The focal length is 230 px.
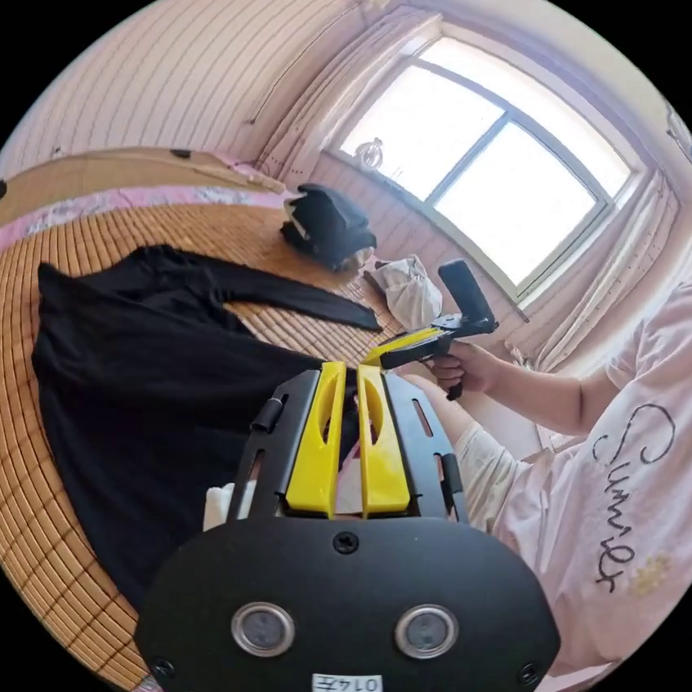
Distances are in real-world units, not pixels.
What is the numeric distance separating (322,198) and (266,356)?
1.711 ft

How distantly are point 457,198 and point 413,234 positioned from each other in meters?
0.482

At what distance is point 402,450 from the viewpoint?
0.073 meters

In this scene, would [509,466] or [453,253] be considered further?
[453,253]

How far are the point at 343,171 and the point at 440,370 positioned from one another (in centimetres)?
190.4

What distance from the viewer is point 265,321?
0.441 m

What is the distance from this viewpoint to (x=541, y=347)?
148.1 centimetres

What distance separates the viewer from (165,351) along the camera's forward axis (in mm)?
259

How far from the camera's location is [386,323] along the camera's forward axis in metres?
0.740

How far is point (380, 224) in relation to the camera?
5.282 ft

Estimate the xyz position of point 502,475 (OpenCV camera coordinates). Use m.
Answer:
(0.269, 0.218, 0.300)

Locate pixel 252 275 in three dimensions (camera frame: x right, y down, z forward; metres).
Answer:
(-0.219, -0.167, 0.507)

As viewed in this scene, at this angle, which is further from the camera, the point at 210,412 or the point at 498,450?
the point at 498,450

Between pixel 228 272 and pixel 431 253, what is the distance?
4.921ft

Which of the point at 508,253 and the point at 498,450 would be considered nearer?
the point at 498,450

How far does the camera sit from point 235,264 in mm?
503

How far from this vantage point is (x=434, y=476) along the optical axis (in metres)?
0.063

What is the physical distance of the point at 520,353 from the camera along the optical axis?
1.561 meters

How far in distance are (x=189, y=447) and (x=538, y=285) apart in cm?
215.5

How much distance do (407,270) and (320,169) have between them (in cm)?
148.0

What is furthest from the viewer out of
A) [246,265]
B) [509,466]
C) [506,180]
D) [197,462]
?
[506,180]

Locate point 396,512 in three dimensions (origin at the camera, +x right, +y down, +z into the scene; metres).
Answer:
(0.015, 0.049, 0.056)

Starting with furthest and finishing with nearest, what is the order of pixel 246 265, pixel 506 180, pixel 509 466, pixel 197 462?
pixel 506 180 → pixel 246 265 → pixel 509 466 → pixel 197 462
